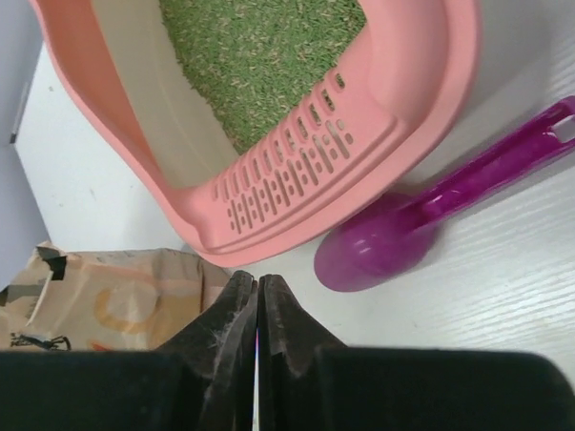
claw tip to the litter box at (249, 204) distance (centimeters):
14.0
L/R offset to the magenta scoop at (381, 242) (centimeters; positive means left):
-8.2
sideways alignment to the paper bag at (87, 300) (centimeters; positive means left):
+15.5
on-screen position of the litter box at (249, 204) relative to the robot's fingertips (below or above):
above
